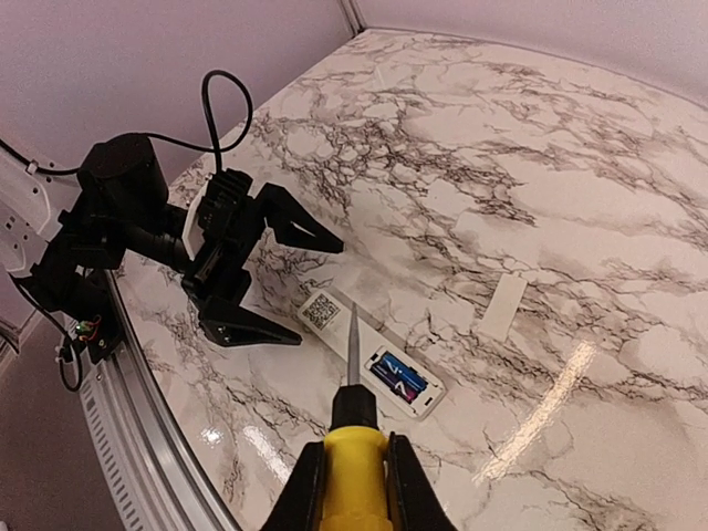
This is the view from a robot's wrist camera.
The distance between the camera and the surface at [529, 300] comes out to 29.5 cm.
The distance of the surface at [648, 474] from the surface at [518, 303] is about 17.8 cm.
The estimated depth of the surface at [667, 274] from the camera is 25.3 cm.
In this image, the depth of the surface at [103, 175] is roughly 25.3 cm.
